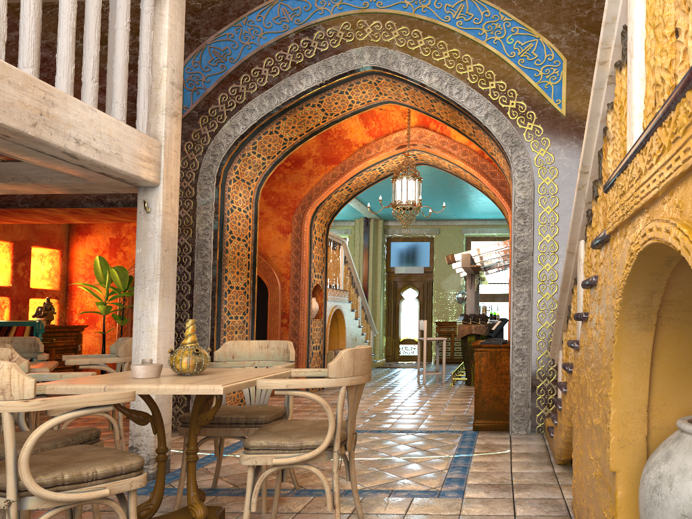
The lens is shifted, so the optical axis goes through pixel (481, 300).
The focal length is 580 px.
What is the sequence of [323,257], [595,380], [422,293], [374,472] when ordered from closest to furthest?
[595,380] → [374,472] → [323,257] → [422,293]

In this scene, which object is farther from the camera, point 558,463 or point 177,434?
point 177,434

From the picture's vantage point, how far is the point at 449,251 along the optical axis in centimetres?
1795

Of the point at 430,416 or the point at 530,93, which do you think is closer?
the point at 530,93

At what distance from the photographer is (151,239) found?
4.85 meters

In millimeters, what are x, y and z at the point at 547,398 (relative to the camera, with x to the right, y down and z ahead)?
(764, 1153, 6802)

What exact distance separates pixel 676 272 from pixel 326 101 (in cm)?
641

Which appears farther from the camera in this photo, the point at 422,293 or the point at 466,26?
the point at 422,293

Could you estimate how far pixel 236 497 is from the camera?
14.2ft

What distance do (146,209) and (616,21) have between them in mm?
4041

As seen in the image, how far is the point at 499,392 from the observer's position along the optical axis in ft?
22.7

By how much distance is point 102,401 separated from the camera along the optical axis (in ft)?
8.46

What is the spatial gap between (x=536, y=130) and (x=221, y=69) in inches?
155

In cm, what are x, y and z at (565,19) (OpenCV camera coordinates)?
(91, -339, 694)

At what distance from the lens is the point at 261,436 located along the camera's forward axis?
331cm

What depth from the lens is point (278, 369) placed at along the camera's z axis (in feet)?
12.8

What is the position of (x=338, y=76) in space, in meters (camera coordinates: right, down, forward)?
(-1.83, -2.74, 7.01)

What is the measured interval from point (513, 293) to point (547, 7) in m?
3.49

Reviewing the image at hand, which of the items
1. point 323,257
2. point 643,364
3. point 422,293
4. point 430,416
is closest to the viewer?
point 643,364

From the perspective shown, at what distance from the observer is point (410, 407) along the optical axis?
872 cm

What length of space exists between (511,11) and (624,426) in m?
6.04

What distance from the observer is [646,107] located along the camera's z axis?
232 cm

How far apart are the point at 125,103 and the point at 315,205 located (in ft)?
18.8
